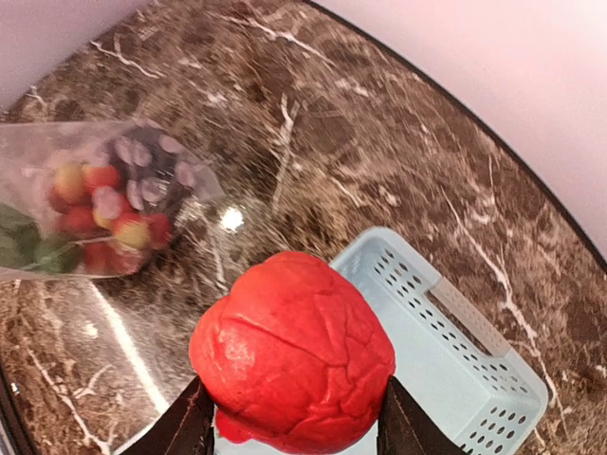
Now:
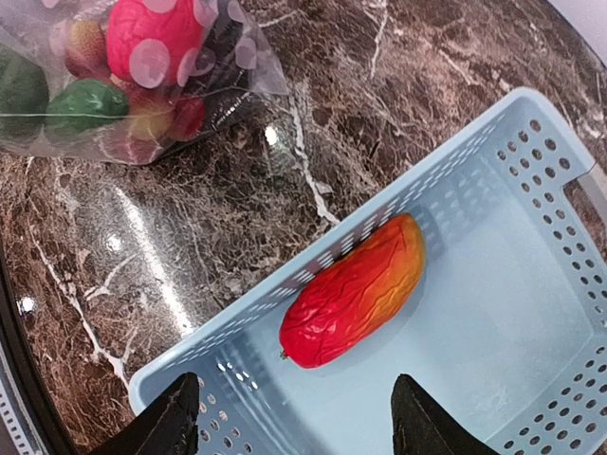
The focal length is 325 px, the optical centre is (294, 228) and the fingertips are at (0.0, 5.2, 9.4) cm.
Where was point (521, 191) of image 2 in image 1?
[399, 296]
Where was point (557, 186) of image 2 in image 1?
[419, 294]
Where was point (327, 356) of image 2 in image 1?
[245, 436]
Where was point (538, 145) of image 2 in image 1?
[396, 266]
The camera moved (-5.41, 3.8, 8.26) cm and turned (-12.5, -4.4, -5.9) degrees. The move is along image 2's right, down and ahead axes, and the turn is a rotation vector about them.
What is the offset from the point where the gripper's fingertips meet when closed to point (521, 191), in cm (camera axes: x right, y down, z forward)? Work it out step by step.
In image 1: (399, 296)
Lens distortion: too large to triangulate
Estimated depth ≈ 19.9 cm
Right of the camera ≈ 16.7 cm
Down from the camera ≈ -2.7 cm
From the fingertips = (right, down, depth) - fingertips = (16.7, -2.7, 19.9) - (0.0, 5.2, 9.4) = (16.7, -7.9, 10.5) cm
Would closing now pinch that exact spot? no
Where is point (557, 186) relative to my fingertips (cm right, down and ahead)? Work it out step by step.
In image 1: (419, 294)
Lens distortion: too large to triangulate
Estimated depth ≈ 16.2 cm
Right of the camera ≈ 17.0 cm
Down from the camera ≈ -2.7 cm
From the fingertips = (right, down, depth) - fingertips = (17.0, -2.7, 16.2) - (0.0, 5.2, 9.4) = (17.0, -7.9, 6.8) cm
Would closing now pinch that exact spot? no
